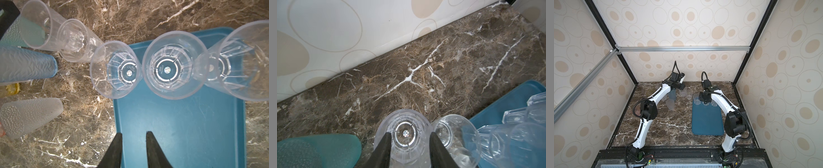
Along where the gripper points, the separation between its tips and the tray seen at (492, 111) is 11 cm.
I need to move sideways to line up with the tray seen at (492, 111), and the move is 20 cm to the right.
